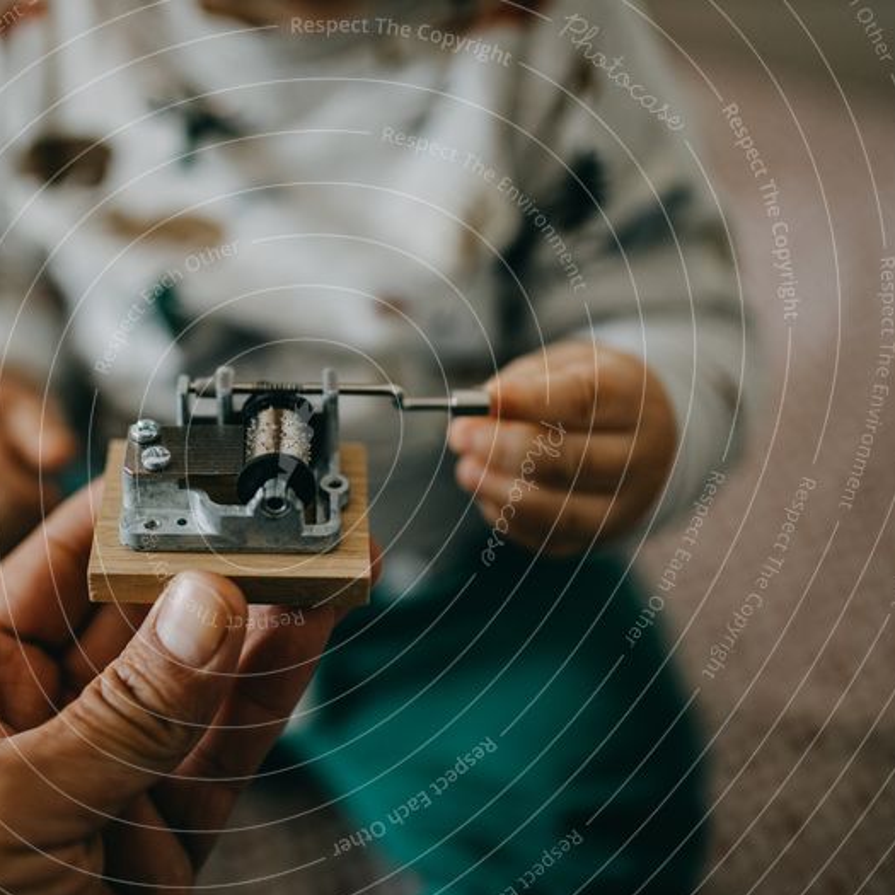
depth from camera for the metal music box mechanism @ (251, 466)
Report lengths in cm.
39.3 cm
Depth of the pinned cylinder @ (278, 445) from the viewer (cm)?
39.4 cm
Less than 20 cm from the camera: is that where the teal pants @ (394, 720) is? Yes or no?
No
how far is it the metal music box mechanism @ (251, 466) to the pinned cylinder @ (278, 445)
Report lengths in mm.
7 mm
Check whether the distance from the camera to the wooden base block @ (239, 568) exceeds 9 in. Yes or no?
Yes
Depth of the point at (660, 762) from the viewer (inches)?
19.3 in
